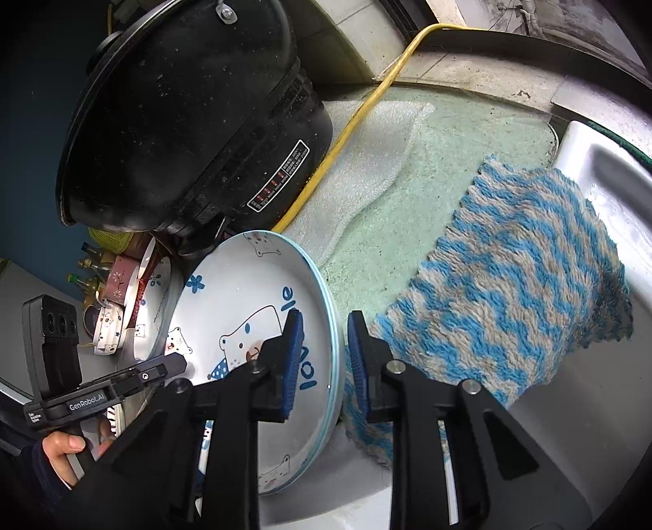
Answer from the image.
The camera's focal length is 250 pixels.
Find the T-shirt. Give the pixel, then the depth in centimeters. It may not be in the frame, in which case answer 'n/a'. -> n/a
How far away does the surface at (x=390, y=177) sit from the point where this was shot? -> Approximately 15.7 centimeters.
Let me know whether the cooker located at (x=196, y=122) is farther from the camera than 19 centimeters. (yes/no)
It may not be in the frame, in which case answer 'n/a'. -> No.
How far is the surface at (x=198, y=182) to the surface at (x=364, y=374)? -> Approximately 15.1 centimeters.
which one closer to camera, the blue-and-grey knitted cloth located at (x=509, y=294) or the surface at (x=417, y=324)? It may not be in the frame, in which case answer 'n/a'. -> The blue-and-grey knitted cloth located at (x=509, y=294).
